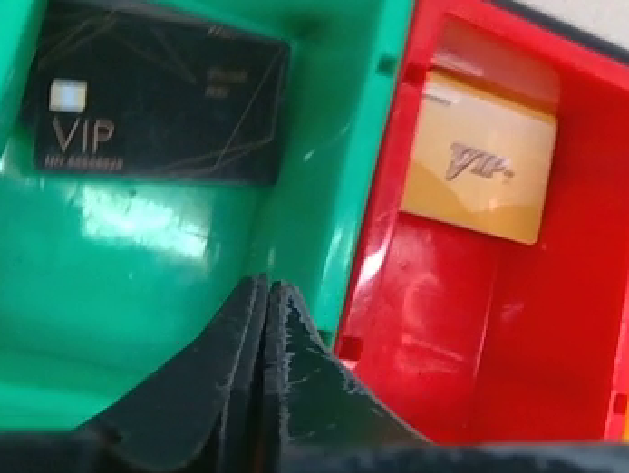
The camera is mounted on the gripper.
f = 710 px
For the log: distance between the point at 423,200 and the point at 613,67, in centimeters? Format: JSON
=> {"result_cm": 8.7}
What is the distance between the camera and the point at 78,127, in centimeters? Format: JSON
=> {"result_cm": 23.3}
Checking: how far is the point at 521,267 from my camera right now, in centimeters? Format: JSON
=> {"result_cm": 31.6}
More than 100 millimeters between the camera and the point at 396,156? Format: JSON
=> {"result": true}
